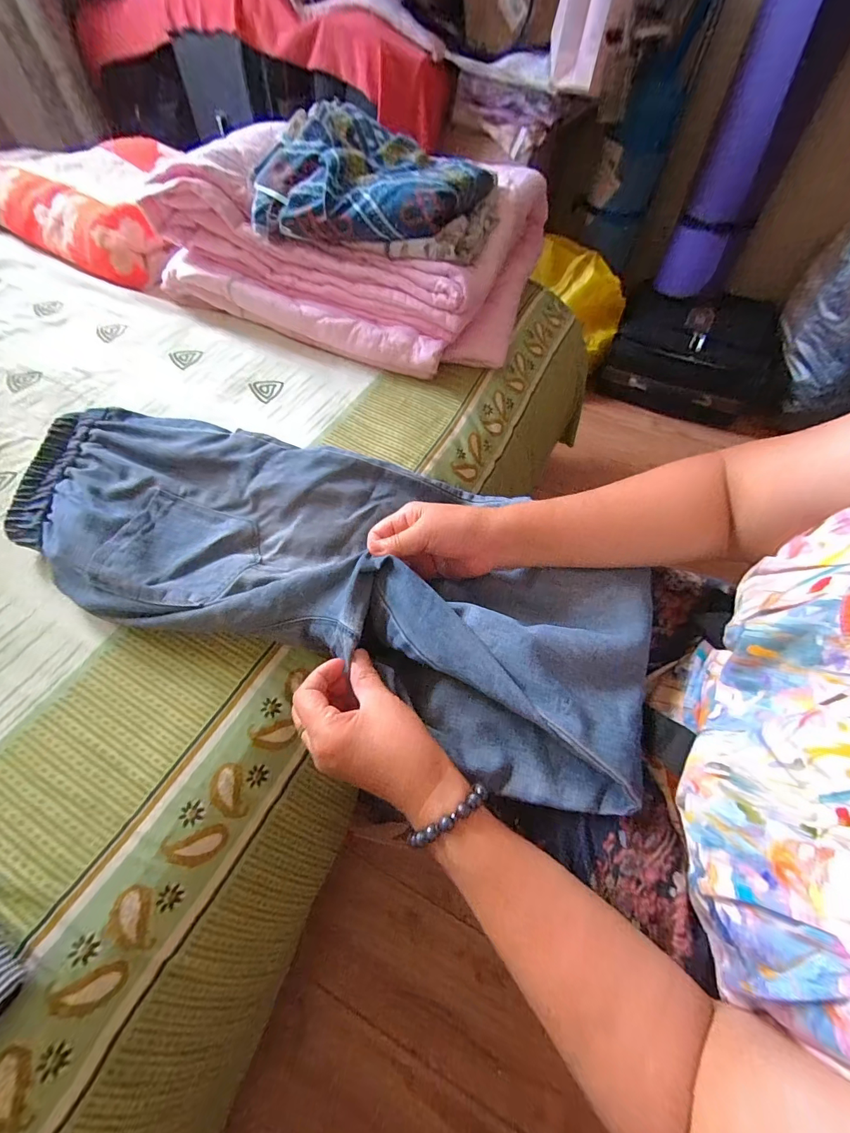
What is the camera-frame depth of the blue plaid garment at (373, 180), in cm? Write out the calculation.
Opposite edges: (253, 173), (496, 185)
True size parallel to the image plane ≈ 33.3 cm
Size in pixels = √((496 - 253)² + (185 - 173)²) = 243 px
Focal length ≈ 410 px
Distance = focal length × true size / size in pixels = 410 × 33.3 / 243 = 56.2 cm
